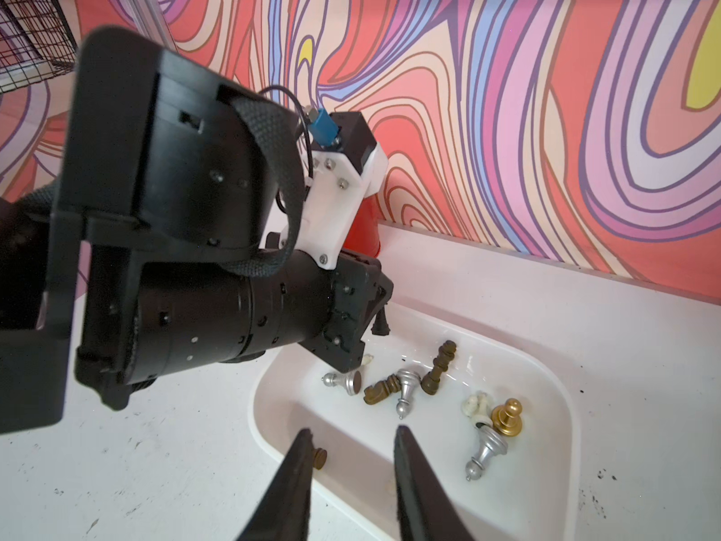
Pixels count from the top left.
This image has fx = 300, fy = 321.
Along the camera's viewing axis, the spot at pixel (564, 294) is 0.384 m out.
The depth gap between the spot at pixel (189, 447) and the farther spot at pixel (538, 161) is 0.072 m.
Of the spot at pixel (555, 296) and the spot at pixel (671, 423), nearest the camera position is the spot at pixel (671, 423).
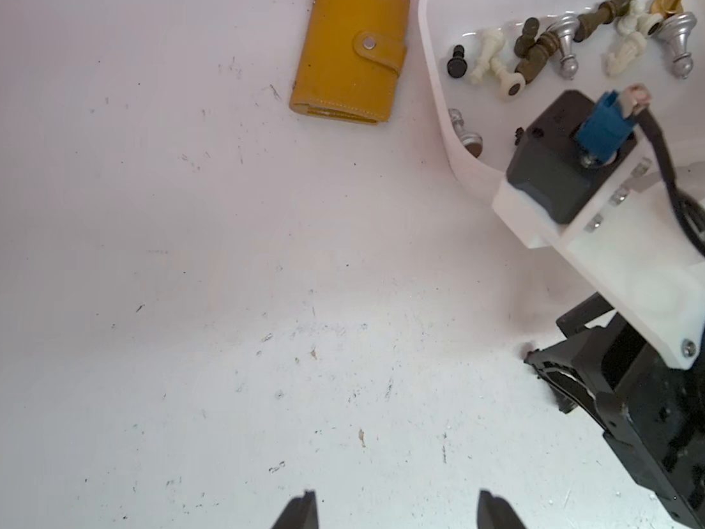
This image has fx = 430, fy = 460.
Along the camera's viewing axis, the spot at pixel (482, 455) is 0.274 m out.
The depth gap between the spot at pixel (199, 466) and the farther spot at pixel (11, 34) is 0.109 m.
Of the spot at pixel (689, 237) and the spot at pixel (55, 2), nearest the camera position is the spot at pixel (689, 237).
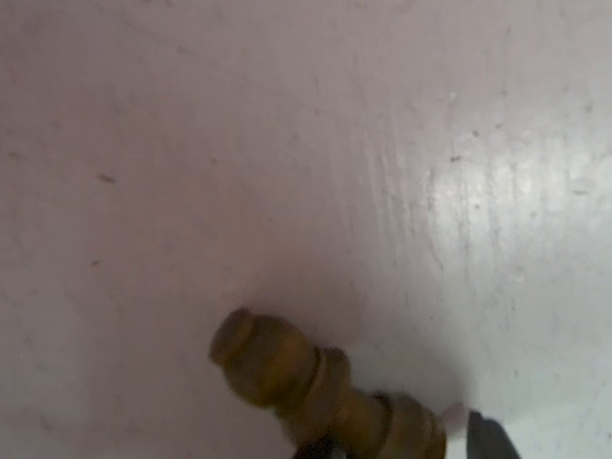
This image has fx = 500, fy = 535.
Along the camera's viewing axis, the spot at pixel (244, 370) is 0.087 m out.
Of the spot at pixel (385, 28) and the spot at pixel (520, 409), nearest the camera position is the spot at pixel (385, 28).
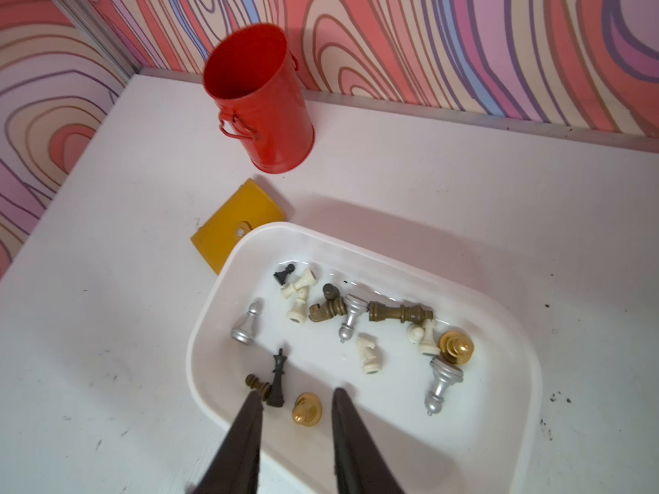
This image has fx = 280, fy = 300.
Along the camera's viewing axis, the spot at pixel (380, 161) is 0.341 m out.
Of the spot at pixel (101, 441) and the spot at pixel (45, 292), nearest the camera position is the spot at pixel (101, 441).
